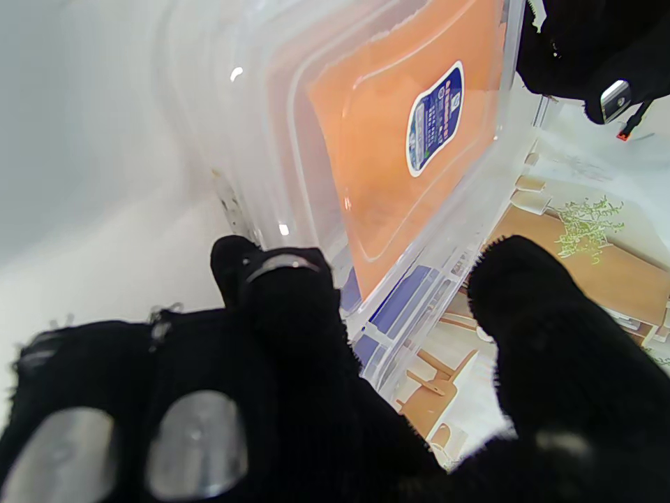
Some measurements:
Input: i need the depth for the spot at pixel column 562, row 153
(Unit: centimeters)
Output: 99
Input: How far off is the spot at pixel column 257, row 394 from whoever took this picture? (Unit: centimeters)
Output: 7
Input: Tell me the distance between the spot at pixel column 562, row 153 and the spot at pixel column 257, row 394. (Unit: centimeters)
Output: 113
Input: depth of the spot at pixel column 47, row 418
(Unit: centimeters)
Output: 6
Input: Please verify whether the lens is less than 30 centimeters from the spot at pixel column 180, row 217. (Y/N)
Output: Y
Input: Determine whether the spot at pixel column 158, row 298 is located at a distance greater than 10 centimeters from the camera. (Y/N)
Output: Y
